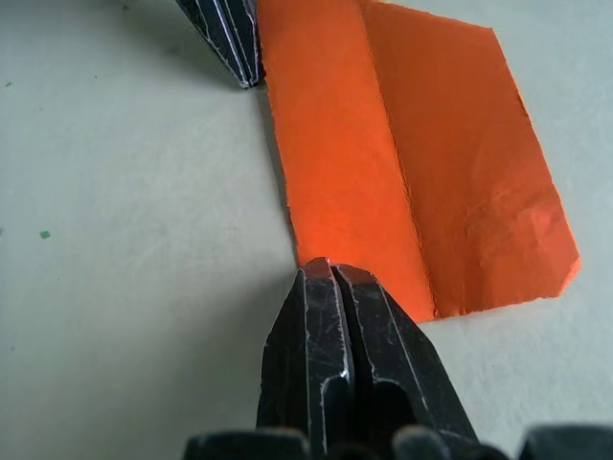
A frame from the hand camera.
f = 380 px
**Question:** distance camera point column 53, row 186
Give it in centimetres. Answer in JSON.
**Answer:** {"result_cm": 12.6}

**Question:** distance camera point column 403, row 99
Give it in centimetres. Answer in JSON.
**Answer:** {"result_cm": 12.6}

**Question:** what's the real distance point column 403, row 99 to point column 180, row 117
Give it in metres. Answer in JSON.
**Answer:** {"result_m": 0.079}

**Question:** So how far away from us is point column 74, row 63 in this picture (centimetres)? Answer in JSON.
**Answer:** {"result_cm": 14.8}

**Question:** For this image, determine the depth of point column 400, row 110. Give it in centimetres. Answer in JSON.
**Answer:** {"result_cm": 12.5}

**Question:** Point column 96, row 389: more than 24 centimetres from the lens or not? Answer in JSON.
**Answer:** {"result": false}

